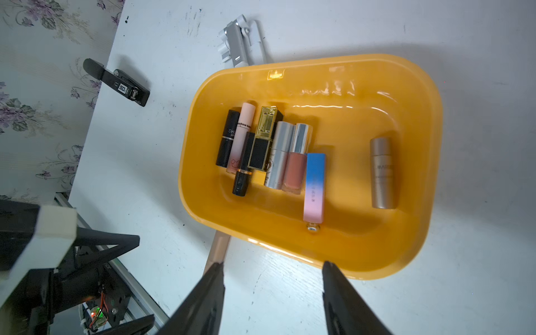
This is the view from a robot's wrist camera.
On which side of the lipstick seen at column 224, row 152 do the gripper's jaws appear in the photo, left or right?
right
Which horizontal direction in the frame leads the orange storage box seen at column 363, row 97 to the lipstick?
left
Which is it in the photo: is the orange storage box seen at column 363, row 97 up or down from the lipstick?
up
